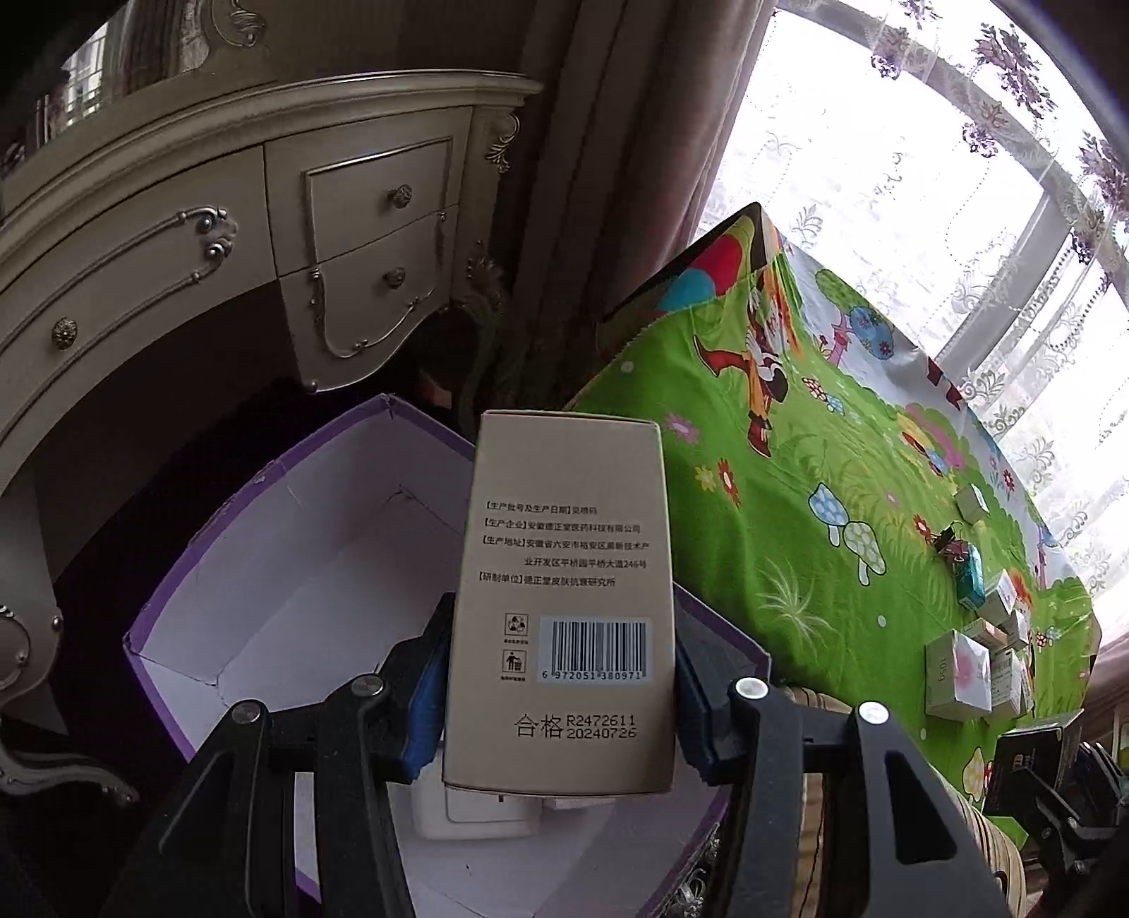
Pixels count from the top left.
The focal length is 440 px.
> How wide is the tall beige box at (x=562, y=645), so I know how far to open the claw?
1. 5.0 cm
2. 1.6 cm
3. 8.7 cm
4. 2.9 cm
1.
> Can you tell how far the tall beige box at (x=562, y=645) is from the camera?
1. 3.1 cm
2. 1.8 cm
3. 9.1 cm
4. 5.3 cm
3.
